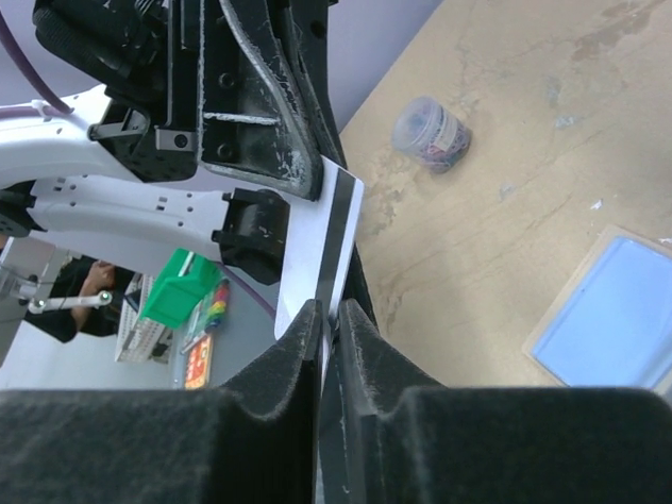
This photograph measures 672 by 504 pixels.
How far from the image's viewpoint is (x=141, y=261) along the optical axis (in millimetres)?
1017

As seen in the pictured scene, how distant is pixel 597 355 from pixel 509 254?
0.350 feet

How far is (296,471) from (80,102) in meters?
0.380

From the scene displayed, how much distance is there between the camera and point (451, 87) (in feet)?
1.680

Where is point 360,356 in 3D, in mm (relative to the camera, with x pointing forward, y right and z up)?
(94, 5, -21)

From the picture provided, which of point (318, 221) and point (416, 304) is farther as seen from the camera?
point (416, 304)

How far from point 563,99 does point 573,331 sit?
0.639 ft

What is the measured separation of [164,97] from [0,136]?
0.559 feet

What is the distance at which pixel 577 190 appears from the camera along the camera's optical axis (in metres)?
0.335

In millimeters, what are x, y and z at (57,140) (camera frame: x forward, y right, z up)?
(347, -210, 84)

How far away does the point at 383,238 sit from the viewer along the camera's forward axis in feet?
1.700

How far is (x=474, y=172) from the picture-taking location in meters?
0.431

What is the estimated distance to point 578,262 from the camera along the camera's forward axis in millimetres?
315

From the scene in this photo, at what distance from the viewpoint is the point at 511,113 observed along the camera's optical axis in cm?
41.9

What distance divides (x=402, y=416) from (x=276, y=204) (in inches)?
18.53

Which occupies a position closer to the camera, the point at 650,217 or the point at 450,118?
the point at 650,217

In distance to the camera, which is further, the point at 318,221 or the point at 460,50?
the point at 460,50

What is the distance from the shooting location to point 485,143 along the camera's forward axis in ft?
1.429

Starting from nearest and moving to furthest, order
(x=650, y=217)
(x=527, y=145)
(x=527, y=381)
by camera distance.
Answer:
1. (x=650, y=217)
2. (x=527, y=381)
3. (x=527, y=145)

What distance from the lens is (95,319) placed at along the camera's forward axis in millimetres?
1768

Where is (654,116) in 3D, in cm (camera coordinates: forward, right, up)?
(30.7, 21.3, 9.1)

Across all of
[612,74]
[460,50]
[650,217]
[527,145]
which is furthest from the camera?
[460,50]

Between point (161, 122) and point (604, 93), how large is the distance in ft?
1.056
